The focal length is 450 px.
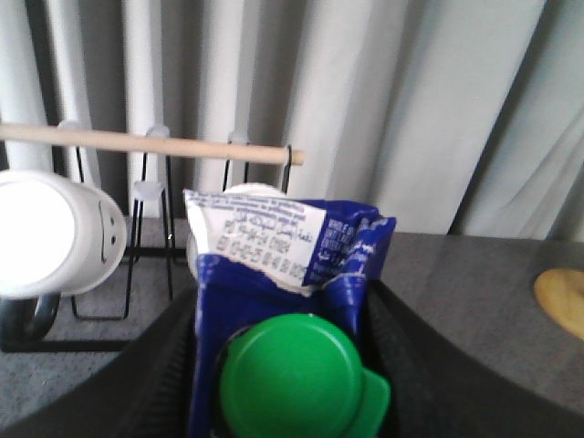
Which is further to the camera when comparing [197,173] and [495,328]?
[197,173]

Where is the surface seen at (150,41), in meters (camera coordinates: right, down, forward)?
(-0.137, -0.151, 0.433)

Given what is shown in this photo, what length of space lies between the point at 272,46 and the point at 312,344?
447mm

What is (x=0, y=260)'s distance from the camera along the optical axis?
0.29 m

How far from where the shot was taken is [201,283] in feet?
0.32

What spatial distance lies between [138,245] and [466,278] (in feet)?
1.28

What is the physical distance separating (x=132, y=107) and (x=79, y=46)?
0.07 m

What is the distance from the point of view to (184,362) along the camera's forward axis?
0.295 feet

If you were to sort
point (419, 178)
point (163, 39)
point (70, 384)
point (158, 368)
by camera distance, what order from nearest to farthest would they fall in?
1. point (158, 368)
2. point (70, 384)
3. point (163, 39)
4. point (419, 178)

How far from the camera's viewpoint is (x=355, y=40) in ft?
1.46

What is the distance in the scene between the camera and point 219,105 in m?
0.47

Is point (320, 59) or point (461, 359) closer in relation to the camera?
point (461, 359)

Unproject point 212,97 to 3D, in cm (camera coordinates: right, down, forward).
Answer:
(-8.5, -10.7, 47.3)

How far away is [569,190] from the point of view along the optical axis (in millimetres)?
613

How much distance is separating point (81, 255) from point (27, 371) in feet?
0.47

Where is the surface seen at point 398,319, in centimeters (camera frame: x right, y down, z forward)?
(2.2, 2.5, 9.2)

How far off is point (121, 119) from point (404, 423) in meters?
0.49

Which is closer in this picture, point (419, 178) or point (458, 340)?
point (458, 340)

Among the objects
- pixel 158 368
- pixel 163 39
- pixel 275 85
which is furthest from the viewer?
pixel 275 85

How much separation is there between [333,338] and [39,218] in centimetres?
26.8

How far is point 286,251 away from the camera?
0.10m

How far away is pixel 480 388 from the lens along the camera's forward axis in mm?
69

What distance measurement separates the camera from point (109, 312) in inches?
16.33
